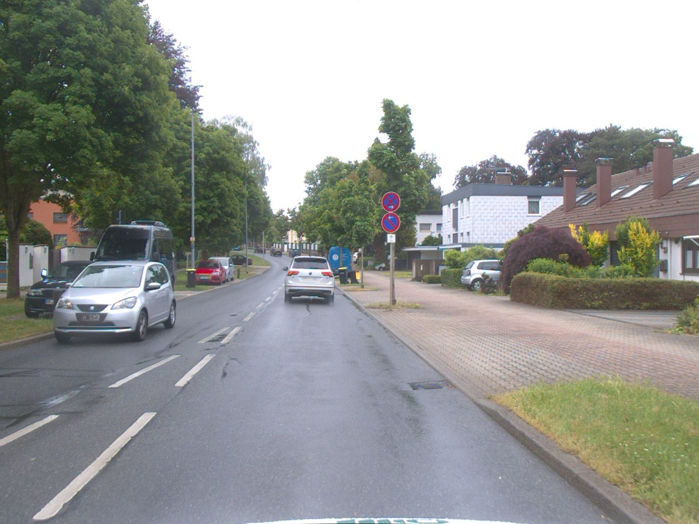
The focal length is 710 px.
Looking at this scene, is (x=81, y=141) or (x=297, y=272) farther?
(x=297, y=272)

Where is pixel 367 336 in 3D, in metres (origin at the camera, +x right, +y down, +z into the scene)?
(0.35, 1.42, 13.96)

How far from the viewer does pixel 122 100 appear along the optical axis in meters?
21.3

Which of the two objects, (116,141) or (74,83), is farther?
(116,141)

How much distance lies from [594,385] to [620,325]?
8118 millimetres

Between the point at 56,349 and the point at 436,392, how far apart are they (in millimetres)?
7630

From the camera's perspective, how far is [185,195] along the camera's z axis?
4398cm

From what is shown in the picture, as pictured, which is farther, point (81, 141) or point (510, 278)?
point (510, 278)

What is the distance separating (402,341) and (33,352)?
6481 millimetres

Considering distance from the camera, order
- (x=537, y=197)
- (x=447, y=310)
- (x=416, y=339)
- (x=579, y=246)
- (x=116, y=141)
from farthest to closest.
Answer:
1. (x=537, y=197)
2. (x=579, y=246)
3. (x=116, y=141)
4. (x=447, y=310)
5. (x=416, y=339)

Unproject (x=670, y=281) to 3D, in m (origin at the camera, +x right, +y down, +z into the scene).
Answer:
(9.88, 0.57, 21.59)

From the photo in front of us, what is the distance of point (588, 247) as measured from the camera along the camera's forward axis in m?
30.0

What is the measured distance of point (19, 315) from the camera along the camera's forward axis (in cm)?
1788

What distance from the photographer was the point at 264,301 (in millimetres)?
24330

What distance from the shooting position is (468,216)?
58483 mm

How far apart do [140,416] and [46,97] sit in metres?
18.8

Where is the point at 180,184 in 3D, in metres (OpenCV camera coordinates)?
(-8.57, -3.77, 35.89)

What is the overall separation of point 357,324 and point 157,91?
37.1ft

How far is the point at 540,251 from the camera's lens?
2944cm

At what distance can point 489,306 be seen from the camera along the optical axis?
69.1ft

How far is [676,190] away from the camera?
2829 centimetres

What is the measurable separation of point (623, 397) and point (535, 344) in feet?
16.9

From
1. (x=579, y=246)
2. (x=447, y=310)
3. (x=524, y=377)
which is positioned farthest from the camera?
(x=579, y=246)
